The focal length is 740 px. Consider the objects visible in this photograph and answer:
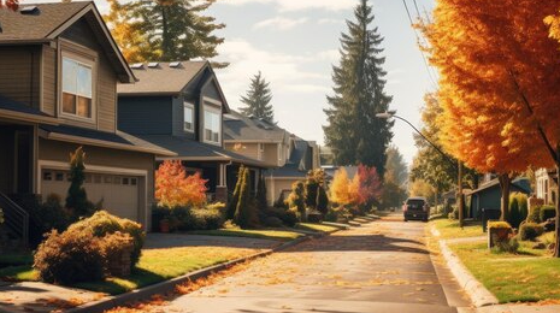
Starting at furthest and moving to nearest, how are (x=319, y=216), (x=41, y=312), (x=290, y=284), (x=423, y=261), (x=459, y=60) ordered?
(x=319, y=216)
(x=423, y=261)
(x=459, y=60)
(x=290, y=284)
(x=41, y=312)

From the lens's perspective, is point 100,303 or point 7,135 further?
point 7,135

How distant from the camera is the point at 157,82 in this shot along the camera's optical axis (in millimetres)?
39925

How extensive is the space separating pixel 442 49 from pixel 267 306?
8.96 m

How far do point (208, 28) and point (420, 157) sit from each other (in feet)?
69.7

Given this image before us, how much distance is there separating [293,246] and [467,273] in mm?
12178

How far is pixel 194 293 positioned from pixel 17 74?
45.6 ft

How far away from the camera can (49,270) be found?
497 inches

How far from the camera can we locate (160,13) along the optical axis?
64.1 meters

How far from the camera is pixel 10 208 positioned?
1995cm

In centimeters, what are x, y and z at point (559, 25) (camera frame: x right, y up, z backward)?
(453, 212, -1203)

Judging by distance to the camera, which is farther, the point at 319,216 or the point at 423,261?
the point at 319,216

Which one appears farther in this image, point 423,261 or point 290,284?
point 423,261

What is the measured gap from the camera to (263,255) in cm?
2186

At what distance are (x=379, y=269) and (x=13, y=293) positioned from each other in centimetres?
928

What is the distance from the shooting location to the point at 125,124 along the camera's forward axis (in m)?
38.8

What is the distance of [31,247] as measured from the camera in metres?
19.8

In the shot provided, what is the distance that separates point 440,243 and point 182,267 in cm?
1521

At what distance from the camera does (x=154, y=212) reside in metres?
30.4

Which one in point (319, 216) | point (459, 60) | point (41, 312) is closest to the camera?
point (41, 312)

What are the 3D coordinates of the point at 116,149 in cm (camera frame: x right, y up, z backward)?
(-593, 24, -2711)

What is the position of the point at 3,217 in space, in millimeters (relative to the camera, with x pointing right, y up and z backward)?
(-6907, -1520, -18671)

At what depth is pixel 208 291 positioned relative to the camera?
1343 centimetres
